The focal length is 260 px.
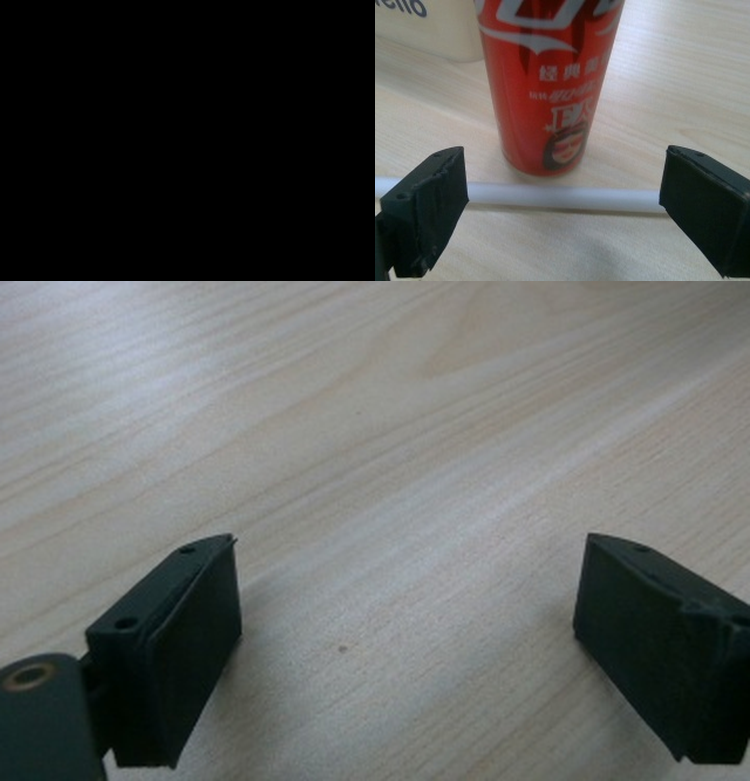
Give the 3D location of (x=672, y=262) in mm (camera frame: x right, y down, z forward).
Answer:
(58, 65, 140)

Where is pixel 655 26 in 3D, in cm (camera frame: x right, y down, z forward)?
(9.9, -12.2, 28.0)

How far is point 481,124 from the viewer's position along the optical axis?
18.3cm

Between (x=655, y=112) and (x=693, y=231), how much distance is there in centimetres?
13.4

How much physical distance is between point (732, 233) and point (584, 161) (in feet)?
0.349

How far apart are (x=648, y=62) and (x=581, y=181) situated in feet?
0.464

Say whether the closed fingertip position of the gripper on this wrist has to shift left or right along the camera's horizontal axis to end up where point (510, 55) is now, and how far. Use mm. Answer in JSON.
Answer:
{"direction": "left", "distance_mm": 17}

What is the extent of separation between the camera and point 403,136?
171 millimetres

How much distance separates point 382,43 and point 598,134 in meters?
0.224

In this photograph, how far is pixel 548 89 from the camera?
100mm

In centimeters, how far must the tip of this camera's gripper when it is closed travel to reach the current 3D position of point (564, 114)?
1.8

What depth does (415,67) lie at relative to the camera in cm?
21.4

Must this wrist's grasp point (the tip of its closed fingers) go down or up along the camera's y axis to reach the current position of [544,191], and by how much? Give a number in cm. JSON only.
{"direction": "down", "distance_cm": 2.4}

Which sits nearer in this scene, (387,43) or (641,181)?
(641,181)

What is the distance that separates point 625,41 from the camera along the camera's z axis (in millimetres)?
260

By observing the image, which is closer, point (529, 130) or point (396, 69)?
point (529, 130)

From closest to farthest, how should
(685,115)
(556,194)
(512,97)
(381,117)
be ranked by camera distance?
1. (512,97)
2. (556,194)
3. (381,117)
4. (685,115)

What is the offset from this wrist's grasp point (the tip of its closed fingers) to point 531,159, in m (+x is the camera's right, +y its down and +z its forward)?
(-0.016, 0.004, 0.029)

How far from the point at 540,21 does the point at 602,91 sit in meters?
0.141

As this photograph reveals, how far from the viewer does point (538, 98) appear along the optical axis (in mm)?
104

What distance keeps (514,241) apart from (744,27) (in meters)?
0.324

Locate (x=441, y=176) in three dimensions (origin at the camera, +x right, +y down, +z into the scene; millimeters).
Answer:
(-36, 11, 73)

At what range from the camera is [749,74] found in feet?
0.797

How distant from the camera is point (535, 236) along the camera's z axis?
0.141 meters

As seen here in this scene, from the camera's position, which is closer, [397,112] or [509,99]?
[509,99]

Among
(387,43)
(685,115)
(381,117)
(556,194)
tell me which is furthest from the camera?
(387,43)

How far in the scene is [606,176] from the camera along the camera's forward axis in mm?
167
